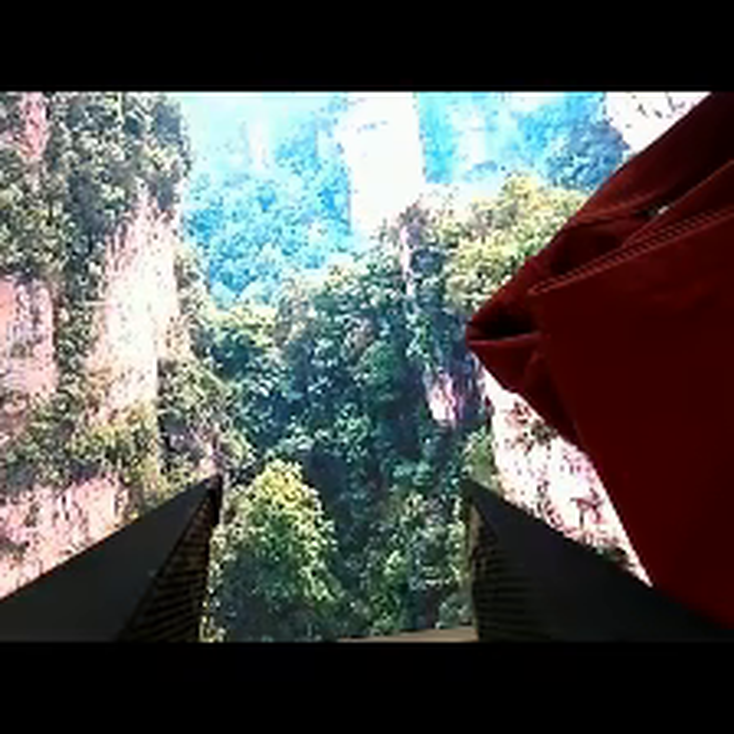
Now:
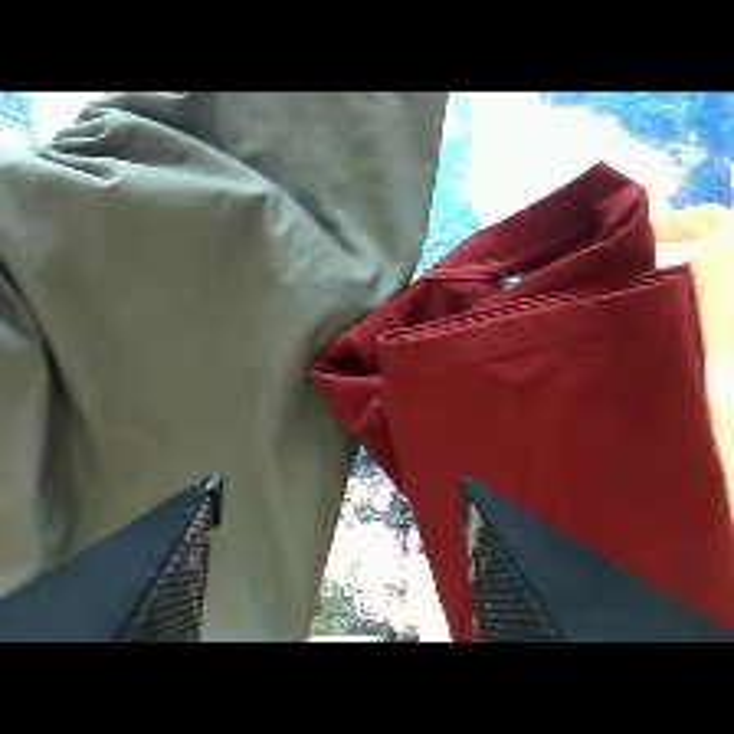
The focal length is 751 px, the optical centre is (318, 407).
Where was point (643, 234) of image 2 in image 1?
out of view
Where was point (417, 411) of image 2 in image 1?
[579, 357]
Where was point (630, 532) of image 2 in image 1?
out of view
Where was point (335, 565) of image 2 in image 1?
hidden
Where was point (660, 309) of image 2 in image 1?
out of view
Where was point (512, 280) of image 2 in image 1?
[663, 208]
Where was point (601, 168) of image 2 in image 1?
out of view
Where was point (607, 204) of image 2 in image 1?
out of view
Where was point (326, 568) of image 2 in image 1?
hidden
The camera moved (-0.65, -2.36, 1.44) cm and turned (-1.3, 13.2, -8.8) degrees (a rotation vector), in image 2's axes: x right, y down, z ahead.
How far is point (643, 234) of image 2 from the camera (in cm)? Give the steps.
In image 1: out of view, so can't triangulate
Depth by eye ≈ 39.1 cm
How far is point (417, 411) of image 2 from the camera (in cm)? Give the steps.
In image 1: (579, 357)
Lens distortion: small
With the camera's turn undone = (579, 357) rotated by (1.3, -13.2, 8.8) degrees = (403, 368)
Shift in y = 368 − 411 = -43 px
Pixels from centre = 368 − 407 = -39 px
Depth = (focal length × move down − pixels from centre × move ahead) ÷ shift = (751 × (-2.36) − (-39) × 1.44) ÷ (-43) = (-1772.36 − (-56.16)) ÷ (-43) = -1716.2 ÷ (-43) = 39.9 cm
